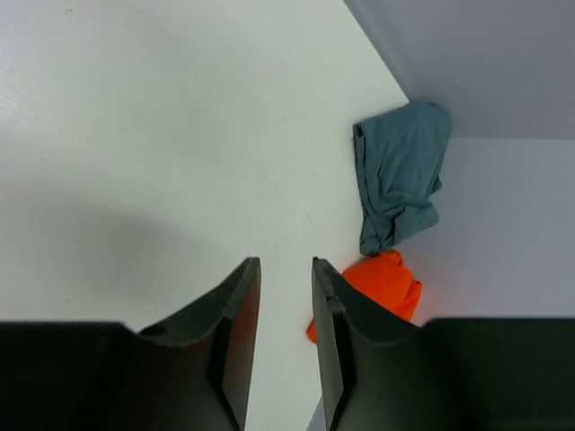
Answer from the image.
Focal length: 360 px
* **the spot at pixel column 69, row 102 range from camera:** 25.3 cm
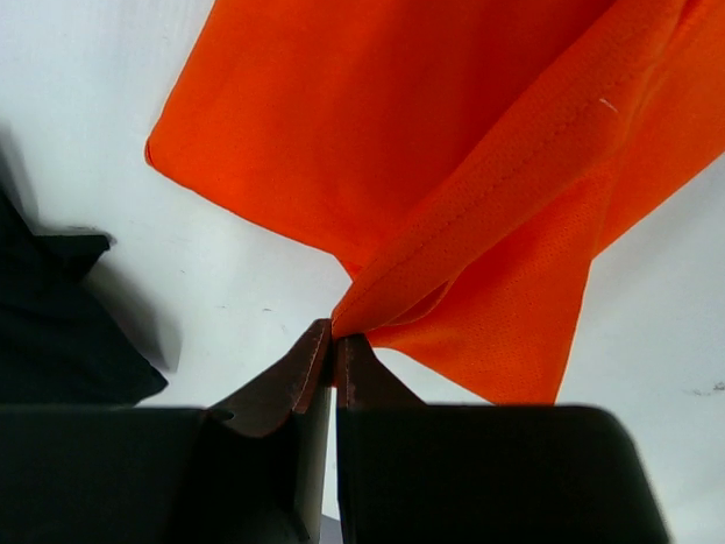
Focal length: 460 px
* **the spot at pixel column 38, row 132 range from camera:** 23.1 cm
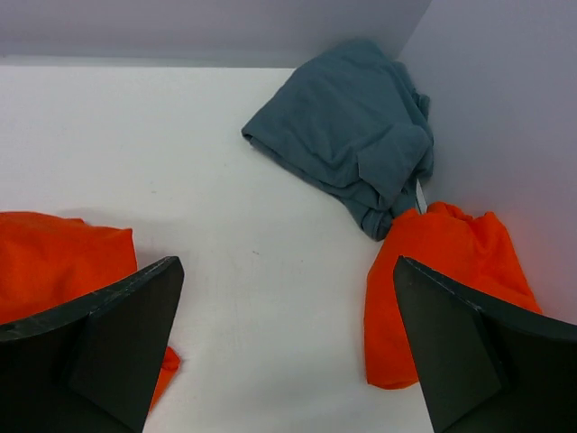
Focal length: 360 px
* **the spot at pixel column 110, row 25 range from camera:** 39.6 cm
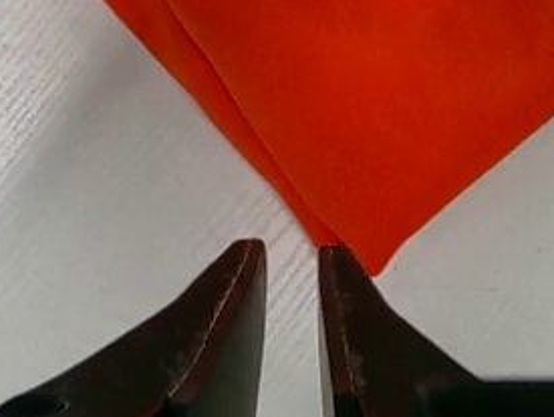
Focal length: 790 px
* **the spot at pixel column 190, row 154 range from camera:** 30.2 cm
